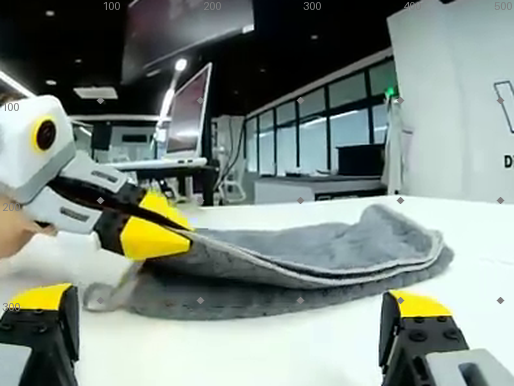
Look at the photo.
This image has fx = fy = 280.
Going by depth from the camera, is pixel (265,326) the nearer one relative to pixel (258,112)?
yep
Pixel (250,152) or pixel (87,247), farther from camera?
pixel (250,152)
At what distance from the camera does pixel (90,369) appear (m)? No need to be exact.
0.1
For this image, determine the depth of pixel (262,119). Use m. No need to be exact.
5.6
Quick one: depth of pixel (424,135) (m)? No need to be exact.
2.3
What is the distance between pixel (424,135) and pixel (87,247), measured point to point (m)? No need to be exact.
2.8
